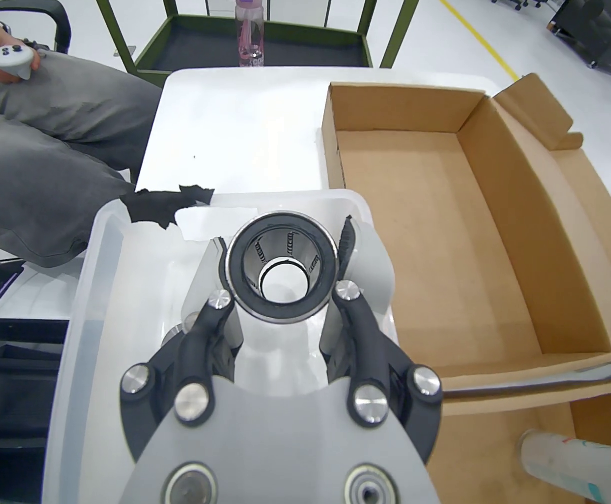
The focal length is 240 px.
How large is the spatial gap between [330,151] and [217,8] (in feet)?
5.716

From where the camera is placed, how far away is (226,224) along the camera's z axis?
199 millimetres

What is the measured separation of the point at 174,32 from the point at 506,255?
3.603ft

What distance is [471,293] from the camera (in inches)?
10.28

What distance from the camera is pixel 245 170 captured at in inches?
11.87

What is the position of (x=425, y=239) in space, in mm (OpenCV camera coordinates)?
(138, -15, 281)

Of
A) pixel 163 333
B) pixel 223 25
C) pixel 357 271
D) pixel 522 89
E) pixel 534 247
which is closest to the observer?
pixel 357 271

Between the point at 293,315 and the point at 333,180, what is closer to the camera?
the point at 293,315

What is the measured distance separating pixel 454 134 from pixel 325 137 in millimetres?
204

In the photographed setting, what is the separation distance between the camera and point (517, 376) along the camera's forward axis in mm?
171

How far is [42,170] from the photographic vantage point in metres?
0.305

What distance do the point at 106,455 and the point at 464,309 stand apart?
13.94 inches

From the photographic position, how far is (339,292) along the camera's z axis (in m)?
0.091

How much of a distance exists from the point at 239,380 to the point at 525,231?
1.102 feet

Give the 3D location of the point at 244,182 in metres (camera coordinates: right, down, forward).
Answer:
(-0.080, -0.088, 0.294)

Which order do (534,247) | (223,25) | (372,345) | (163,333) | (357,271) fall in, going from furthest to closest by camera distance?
(223,25) → (534,247) → (163,333) → (357,271) → (372,345)

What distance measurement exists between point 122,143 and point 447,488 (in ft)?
2.255

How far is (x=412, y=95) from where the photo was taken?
0.294 metres

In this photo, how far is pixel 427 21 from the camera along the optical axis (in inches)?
72.97

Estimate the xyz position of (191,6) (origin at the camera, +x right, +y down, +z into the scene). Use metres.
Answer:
(-0.918, -1.984, 1.655)

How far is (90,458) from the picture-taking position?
0.175 meters

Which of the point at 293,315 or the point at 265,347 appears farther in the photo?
the point at 265,347
